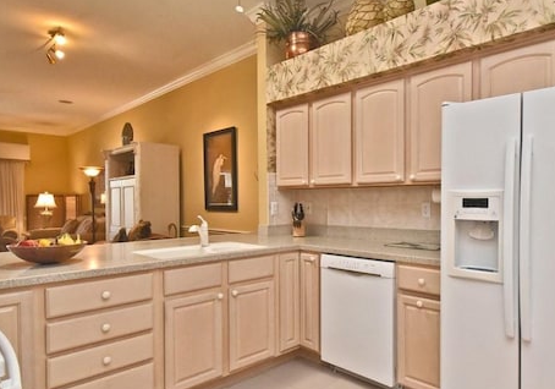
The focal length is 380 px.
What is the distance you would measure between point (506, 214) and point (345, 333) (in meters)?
1.31

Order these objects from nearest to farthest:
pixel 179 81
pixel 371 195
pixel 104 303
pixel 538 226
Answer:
pixel 538 226 < pixel 104 303 < pixel 371 195 < pixel 179 81

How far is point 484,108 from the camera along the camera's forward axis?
1.69m

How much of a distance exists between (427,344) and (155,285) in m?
1.52

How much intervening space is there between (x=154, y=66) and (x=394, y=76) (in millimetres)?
3202

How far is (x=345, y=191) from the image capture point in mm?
3178

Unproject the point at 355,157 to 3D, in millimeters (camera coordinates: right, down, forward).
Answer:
(567, -265, 2788)

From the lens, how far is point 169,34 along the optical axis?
12.7 feet

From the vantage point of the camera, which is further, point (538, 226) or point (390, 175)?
point (390, 175)

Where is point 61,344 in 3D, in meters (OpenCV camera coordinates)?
(-0.99, 0.69, 1.75)

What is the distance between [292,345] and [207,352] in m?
0.72

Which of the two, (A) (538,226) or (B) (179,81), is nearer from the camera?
(A) (538,226)

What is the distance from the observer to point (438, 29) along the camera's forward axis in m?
2.29

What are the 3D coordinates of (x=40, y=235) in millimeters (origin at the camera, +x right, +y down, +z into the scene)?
(-4137, 734, 6821)

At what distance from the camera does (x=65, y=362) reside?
68.9 inches

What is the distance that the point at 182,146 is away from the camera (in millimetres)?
5179

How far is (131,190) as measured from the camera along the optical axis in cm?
516

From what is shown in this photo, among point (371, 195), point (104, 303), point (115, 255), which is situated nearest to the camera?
point (104, 303)

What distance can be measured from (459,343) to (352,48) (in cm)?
201

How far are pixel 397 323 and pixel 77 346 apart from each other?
1.70m

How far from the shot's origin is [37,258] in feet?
6.20

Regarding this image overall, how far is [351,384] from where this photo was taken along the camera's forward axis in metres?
2.44
